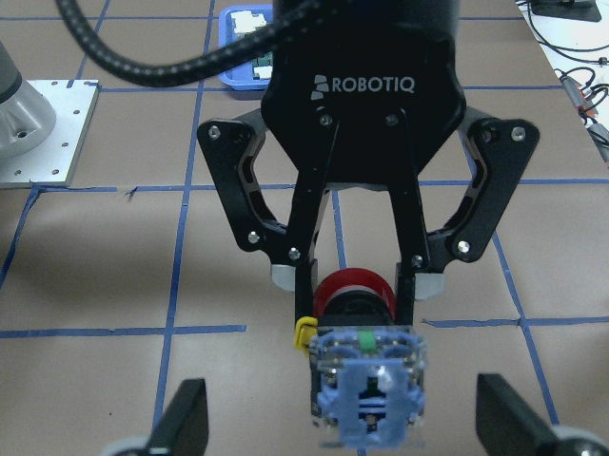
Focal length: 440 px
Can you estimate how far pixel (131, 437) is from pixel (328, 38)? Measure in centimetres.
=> 51.3
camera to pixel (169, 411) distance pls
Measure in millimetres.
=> 124
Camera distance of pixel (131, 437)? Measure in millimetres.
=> 510
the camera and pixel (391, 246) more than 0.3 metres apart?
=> Yep.
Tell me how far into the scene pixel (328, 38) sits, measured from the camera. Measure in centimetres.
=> 16.1
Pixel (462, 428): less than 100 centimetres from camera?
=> Yep.
